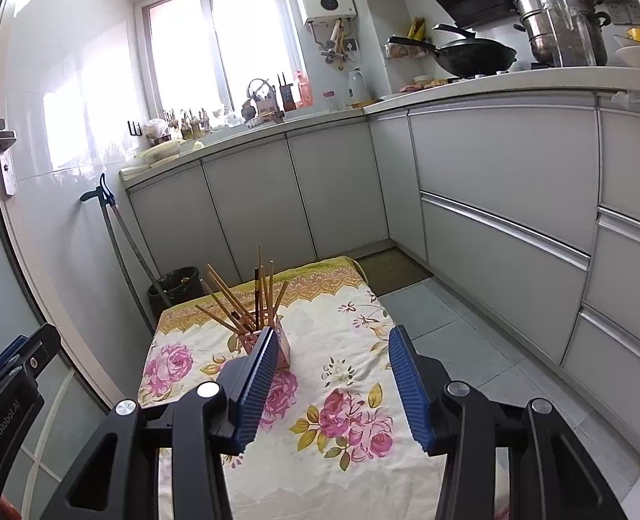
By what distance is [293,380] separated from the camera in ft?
1.653

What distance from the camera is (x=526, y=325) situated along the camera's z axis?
65.8 cm

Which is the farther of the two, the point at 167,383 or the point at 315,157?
the point at 315,157

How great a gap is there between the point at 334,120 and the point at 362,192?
1.282 ft

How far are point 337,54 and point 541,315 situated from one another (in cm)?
184.4

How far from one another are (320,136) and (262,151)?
0.277 m

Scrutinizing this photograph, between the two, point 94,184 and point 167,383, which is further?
point 94,184

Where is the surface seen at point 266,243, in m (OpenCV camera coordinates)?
(-0.261, -0.080, 1.416)

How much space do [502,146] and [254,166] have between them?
103.0cm

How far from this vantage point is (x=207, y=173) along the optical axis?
48.31 inches

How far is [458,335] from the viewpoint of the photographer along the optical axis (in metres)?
0.894

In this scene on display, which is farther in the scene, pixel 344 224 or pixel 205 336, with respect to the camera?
pixel 344 224

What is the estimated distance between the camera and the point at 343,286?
75.4 cm

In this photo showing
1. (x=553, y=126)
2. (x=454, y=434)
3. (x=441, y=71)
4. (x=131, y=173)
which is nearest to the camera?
(x=454, y=434)

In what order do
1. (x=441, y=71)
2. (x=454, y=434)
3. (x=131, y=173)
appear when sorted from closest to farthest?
(x=454, y=434) < (x=131, y=173) < (x=441, y=71)

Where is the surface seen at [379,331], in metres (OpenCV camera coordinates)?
(0.119, 0.145, 0.567)

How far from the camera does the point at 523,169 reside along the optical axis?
0.533 metres

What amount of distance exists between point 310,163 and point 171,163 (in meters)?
0.658

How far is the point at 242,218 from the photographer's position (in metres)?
1.343

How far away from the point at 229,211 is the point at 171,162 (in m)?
0.370

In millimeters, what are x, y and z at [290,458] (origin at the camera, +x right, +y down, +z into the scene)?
(-47, 288, 350)

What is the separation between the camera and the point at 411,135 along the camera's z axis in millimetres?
976

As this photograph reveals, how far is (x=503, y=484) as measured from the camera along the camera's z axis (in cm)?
21.9
